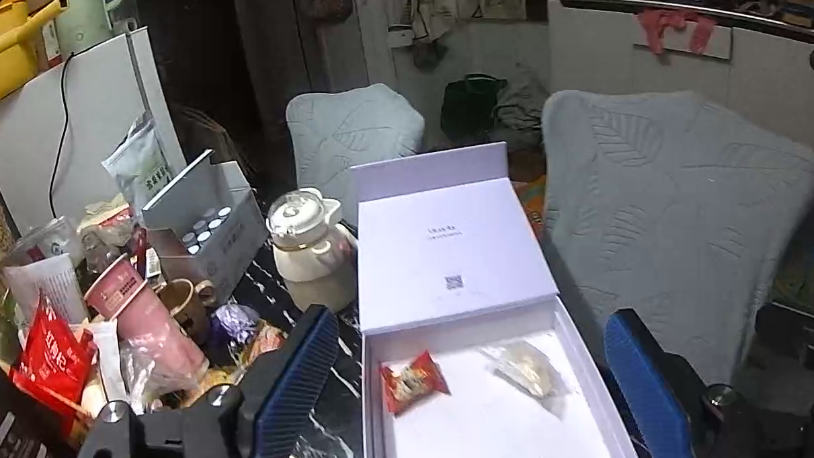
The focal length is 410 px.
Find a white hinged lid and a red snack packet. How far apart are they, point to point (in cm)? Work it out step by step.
White hinged lid: pixel (448, 243), depth ≈ 51.3 cm
Red snack packet: pixel (422, 377), depth ≈ 40.1 cm
Gap across the image ≈ 13.2 cm
Depth gap = 51.3 − 40.1 = 11.2 cm
Total distance = √(gap across the image² + depth gap²) = √(13.2² + 11.2²) = 17.3 cm
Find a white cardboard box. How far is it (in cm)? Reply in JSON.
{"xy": [456, 277], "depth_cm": 47.2}
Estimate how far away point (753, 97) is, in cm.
117.3
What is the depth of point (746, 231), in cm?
48.3
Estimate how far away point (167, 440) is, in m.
0.06
